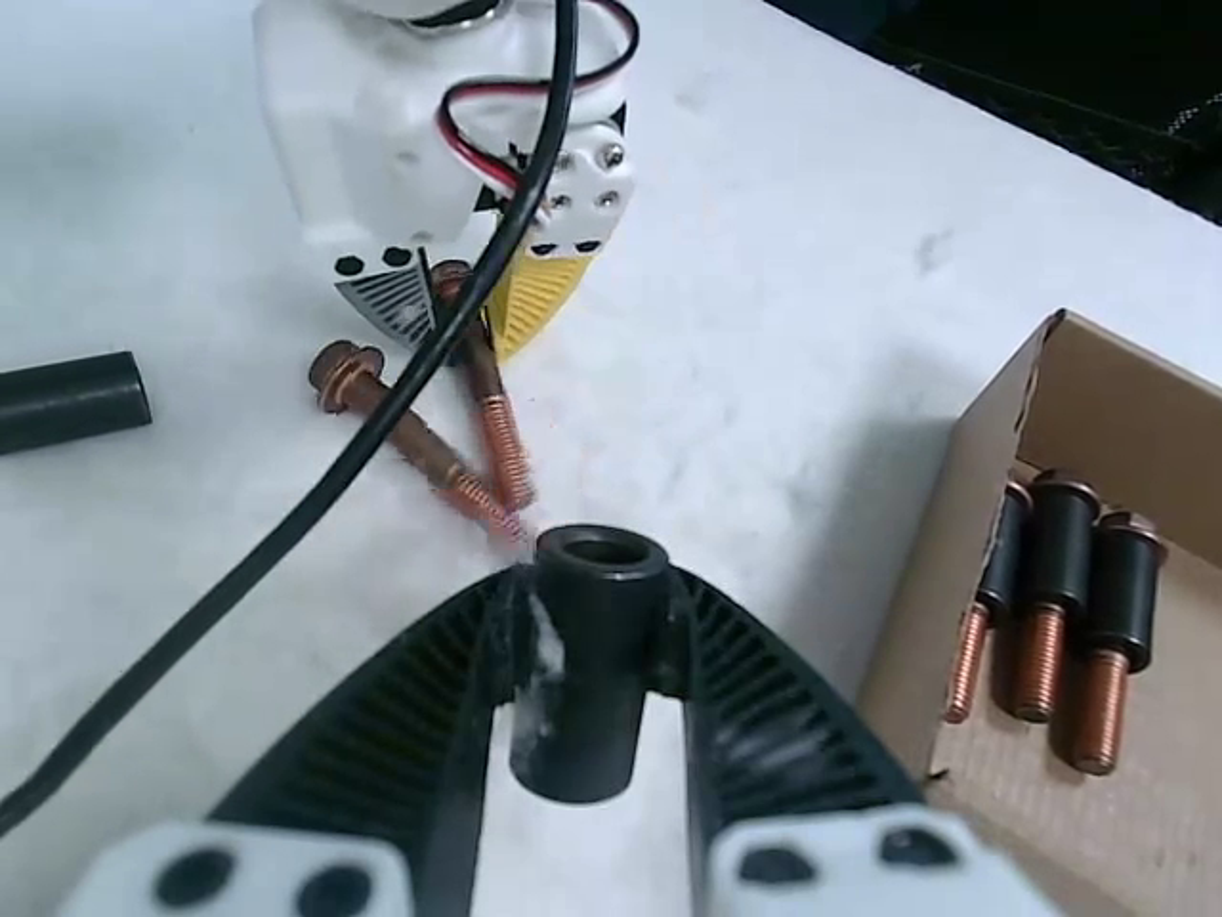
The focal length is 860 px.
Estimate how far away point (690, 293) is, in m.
0.281
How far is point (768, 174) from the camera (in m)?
0.331
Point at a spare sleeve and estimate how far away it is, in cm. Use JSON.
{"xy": [67, 400], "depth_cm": 18.9}
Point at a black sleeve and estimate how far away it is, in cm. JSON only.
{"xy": [583, 698], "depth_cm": 12.6}
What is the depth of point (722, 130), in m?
0.341
